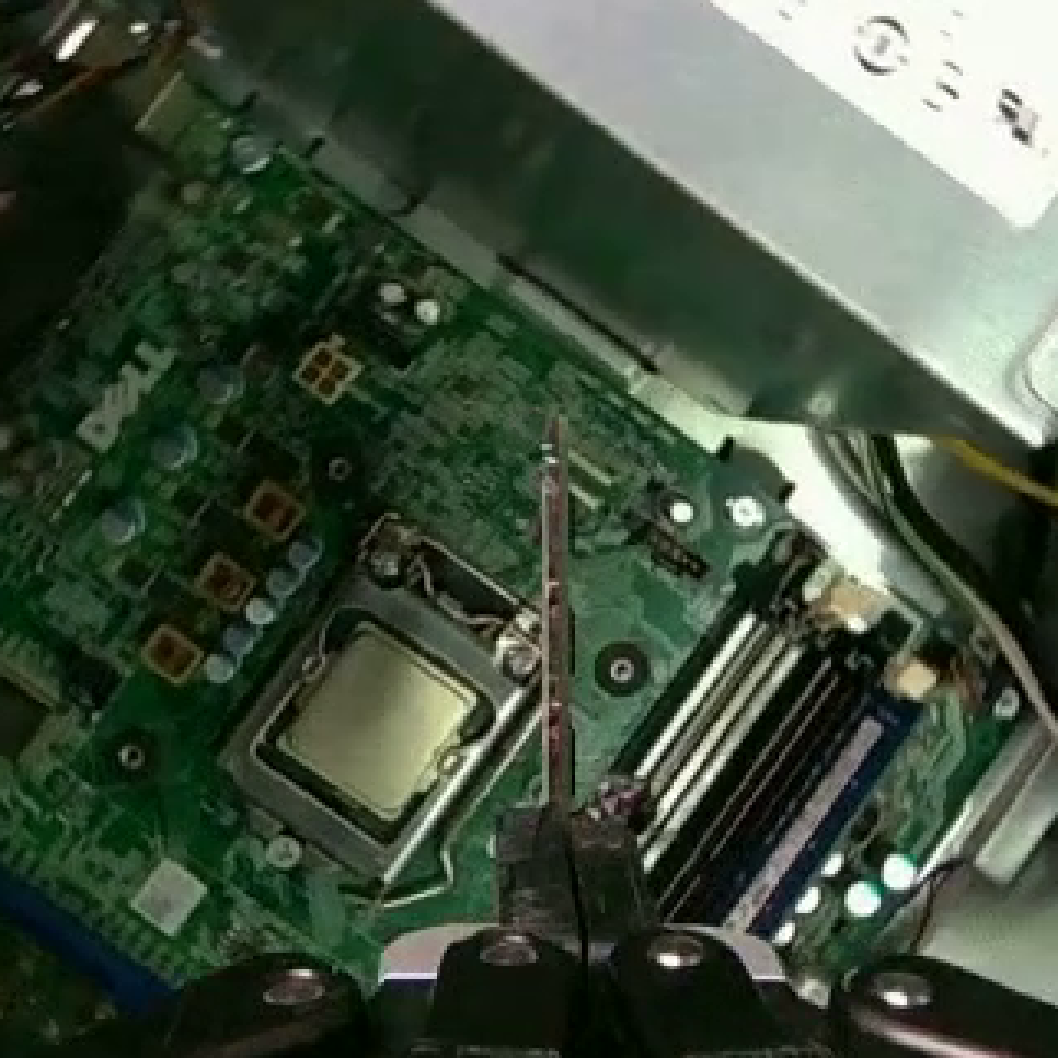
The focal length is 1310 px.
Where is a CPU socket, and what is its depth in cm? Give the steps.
Location: (369, 744)
Endpoints: (300, 837), (478, 592)
Apparent size = √((478 − 300)² + (837 − 592)²) = 303 px
Real size ≈ 6.3 cm
Distance from the camera = focal length × real size ÷ apparent size = 1310 × 6.3 ÷ 303 = 27.2 cm
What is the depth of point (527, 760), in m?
0.28
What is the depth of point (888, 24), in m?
0.14
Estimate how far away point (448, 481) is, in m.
0.28
